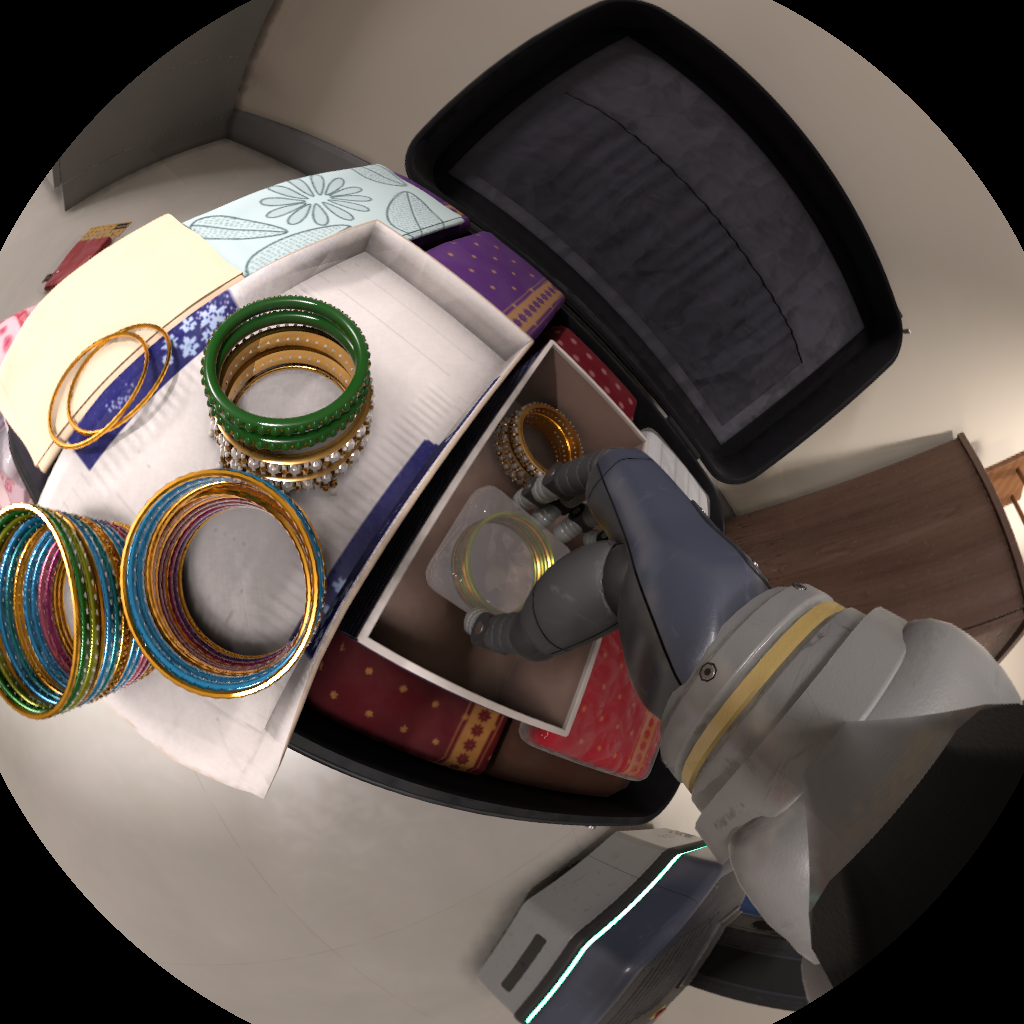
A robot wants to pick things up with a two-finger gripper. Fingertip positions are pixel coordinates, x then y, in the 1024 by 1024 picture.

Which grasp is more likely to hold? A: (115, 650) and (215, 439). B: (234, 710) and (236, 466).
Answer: B

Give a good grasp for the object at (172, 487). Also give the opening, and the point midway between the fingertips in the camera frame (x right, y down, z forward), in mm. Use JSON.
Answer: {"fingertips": [[212, 705], [272, 474]], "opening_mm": 87, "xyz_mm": [-95, 25, 89]}

